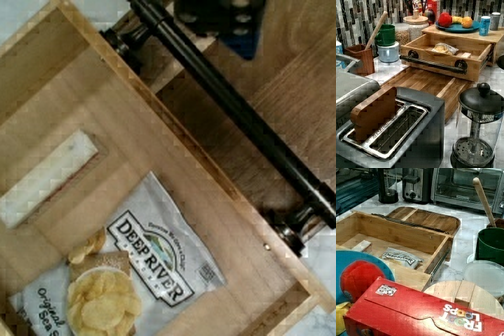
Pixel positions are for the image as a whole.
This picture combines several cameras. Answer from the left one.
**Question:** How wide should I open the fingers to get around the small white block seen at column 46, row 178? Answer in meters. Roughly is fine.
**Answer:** 0.03m

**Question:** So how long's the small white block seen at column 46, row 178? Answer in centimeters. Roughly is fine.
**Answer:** 11cm

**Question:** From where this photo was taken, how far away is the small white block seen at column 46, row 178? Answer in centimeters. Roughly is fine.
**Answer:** 42cm

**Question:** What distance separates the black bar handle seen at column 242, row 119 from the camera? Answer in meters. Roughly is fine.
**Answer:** 0.38m

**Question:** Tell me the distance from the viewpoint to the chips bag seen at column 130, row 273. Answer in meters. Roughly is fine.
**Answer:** 0.40m

